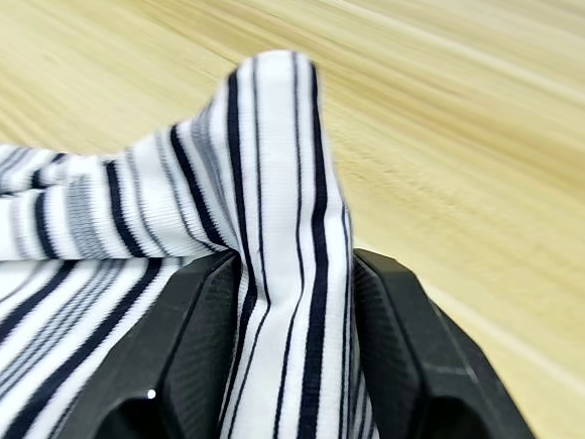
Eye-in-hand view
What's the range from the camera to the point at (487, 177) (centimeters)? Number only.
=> 14.1
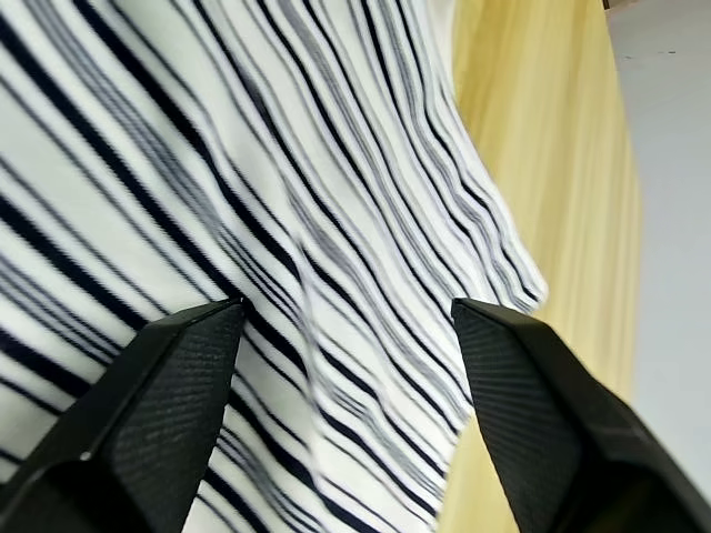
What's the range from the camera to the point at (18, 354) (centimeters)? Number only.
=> 6.7
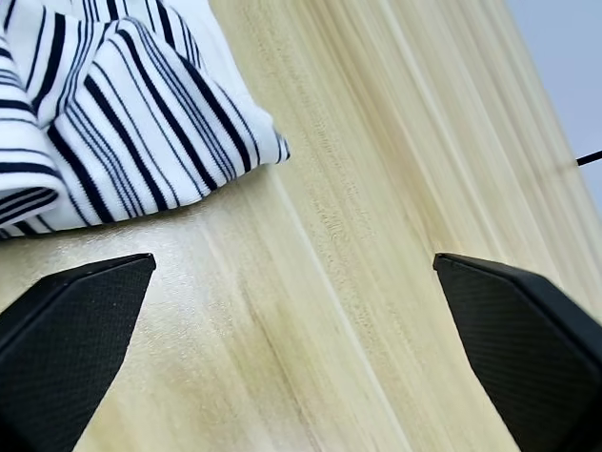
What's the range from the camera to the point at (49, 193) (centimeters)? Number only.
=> 9.7
